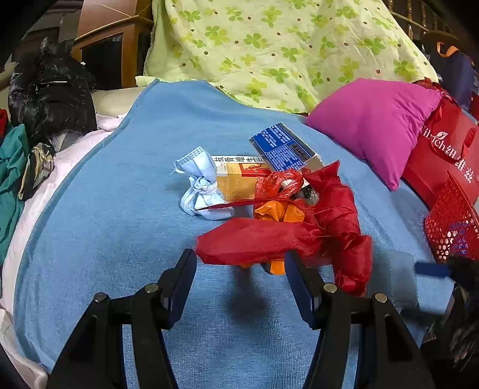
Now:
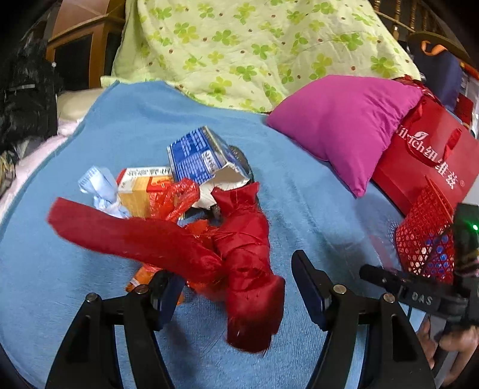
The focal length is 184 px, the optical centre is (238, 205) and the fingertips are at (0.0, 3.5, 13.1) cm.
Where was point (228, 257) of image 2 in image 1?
[330, 226]
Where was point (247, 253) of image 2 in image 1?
[345, 221]
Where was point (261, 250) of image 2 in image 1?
[353, 217]
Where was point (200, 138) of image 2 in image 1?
[282, 132]
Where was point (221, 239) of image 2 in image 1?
[321, 212]
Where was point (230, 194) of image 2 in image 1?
[319, 173]
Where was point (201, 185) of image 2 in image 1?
[297, 170]
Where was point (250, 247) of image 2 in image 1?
[346, 216]
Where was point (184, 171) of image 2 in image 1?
[277, 159]
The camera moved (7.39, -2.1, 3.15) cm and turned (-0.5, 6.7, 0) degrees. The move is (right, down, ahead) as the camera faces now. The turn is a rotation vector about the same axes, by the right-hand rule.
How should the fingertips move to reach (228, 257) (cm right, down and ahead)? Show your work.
Match in image 1: (330, 226)
Lens distortion: too large to triangulate
Depth by eye ≈ 12.0 cm
Right of the camera = (x - centre x) × depth / focal length = (228 - 238) × 12.0 / 184 = -0.7 cm
Down from the camera = (y - centre y) × depth / focal length = (257 - 205) × 12.0 / 184 = 3.4 cm
Offset = (right, down, depth) - fingertips = (-0.7, 3.4, 12.0) - (0.0, 3.5, 13.1) = (-0.7, -0.1, -1.1) cm
Between the fingers? yes
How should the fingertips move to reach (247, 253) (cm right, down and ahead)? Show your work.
Match in image 1: (345, 221)
Lens distortion: too large to triangulate
Depth by eye ≈ 11.9 cm
Right of the camera = (x - centre x) × depth / focal length = (247 - 238) × 11.9 / 184 = 0.6 cm
Down from the camera = (y - centre y) × depth / focal length = (253 - 205) × 11.9 / 184 = 3.1 cm
Offset = (right, down, depth) - fingertips = (0.6, 3.1, 11.9) - (0.0, 3.5, 13.1) = (0.6, -0.4, -1.2) cm
Between the fingers? yes
